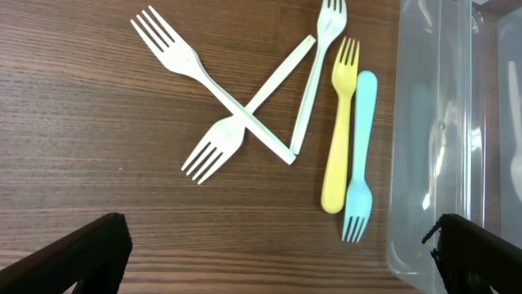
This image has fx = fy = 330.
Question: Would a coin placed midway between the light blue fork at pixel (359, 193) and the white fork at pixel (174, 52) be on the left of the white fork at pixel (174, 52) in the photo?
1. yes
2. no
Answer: 2. no

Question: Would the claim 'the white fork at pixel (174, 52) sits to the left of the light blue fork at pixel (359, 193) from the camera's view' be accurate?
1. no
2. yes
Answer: 2. yes

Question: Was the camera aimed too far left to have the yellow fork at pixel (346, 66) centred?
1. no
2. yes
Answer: 2. yes

